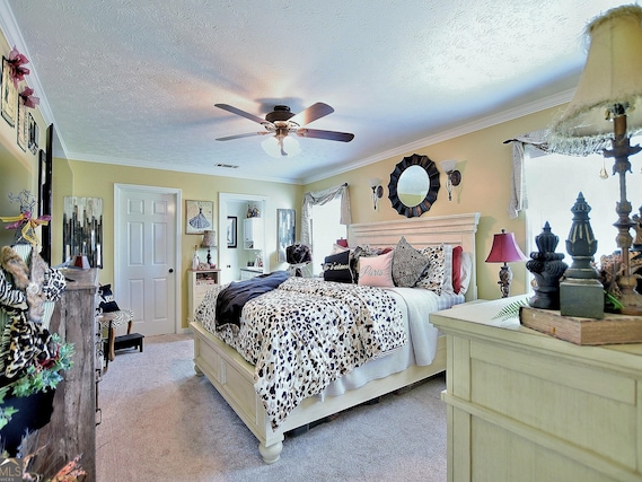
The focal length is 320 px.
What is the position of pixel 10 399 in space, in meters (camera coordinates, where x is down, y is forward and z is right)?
(0.56, 1.10, -1.10)

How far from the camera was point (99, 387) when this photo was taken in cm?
286

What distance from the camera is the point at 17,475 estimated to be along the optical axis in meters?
0.98

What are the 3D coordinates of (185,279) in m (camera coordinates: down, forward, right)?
(0.58, 4.77, -2.05)

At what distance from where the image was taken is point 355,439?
2125 millimetres

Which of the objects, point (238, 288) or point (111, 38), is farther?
point (238, 288)

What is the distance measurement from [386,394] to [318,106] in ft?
7.75

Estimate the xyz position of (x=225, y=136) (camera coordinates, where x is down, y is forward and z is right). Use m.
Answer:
(-1.16, 3.49, -1.06)

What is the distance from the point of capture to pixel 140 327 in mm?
4491

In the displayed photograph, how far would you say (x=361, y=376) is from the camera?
2344 mm

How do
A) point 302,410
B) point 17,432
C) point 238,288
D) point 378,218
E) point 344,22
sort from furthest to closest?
point 378,218 → point 238,288 → point 302,410 → point 344,22 → point 17,432

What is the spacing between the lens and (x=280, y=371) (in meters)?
1.87

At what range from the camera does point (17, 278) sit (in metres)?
1.10

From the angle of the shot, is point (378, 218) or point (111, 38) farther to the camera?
point (378, 218)

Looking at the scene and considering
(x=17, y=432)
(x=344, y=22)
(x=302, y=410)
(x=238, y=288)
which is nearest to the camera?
(x=17, y=432)

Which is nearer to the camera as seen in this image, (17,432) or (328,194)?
(17,432)

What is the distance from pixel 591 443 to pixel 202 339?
2.89 meters

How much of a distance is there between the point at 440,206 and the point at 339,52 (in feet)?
7.12

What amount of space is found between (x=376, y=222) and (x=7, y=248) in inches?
143

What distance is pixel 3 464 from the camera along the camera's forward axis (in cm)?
96

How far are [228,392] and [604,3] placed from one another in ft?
10.7

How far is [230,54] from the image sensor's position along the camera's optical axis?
6.60 ft

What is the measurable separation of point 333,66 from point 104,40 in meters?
1.40
